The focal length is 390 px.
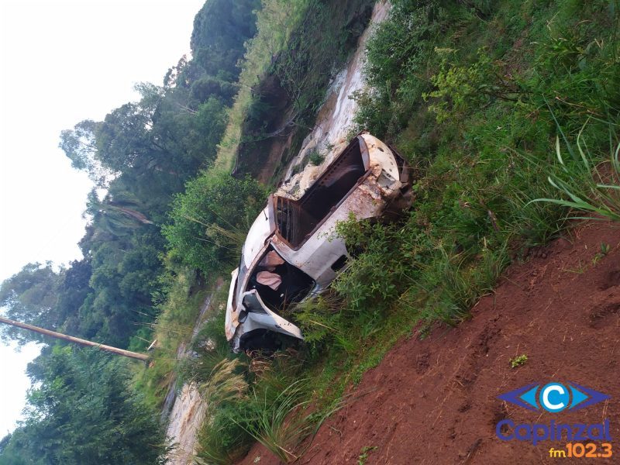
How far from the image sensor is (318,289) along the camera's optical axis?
5.62 meters

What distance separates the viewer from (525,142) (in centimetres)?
367

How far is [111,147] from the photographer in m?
20.3

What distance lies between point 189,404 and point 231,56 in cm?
2364

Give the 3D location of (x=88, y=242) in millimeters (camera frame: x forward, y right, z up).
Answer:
(29578, -16808, -795)

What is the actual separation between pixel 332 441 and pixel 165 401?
10219 millimetres

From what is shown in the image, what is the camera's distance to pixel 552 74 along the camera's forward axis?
3.49 metres

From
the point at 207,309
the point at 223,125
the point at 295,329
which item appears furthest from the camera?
the point at 223,125

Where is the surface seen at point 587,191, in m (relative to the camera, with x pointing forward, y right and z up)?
(2.69, 1.91, 0.29)

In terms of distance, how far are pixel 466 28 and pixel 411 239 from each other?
387 cm

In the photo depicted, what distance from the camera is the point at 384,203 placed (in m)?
5.21

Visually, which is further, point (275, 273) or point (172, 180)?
point (172, 180)

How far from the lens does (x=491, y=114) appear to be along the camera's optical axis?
14.4 ft

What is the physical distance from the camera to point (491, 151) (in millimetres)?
3994

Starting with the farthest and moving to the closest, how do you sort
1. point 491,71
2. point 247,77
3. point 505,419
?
1. point 247,77
2. point 491,71
3. point 505,419

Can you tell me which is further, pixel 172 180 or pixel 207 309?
pixel 172 180

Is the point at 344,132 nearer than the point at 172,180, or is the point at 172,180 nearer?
the point at 344,132

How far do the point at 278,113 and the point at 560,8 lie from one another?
10.9 metres

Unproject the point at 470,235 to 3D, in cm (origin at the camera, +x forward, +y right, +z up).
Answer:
(359, 148, -3)

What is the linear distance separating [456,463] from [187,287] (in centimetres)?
1323

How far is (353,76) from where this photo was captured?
9898 millimetres

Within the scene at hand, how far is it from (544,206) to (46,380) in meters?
7.83

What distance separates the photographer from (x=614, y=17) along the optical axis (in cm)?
324
